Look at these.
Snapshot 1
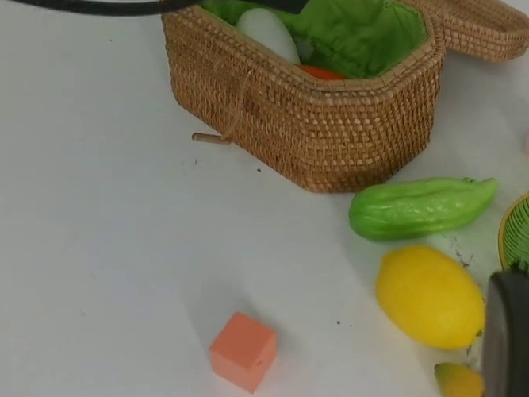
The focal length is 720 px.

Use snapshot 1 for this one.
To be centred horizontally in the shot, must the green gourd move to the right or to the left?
Left
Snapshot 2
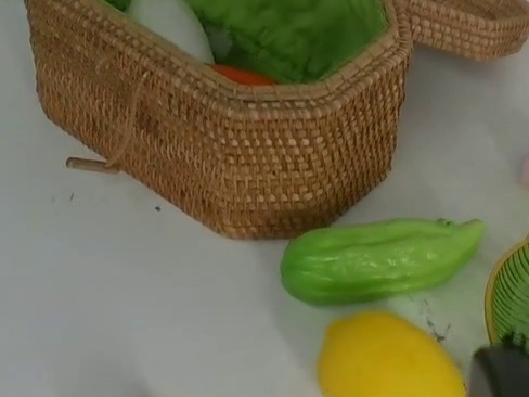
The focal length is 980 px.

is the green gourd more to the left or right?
Right
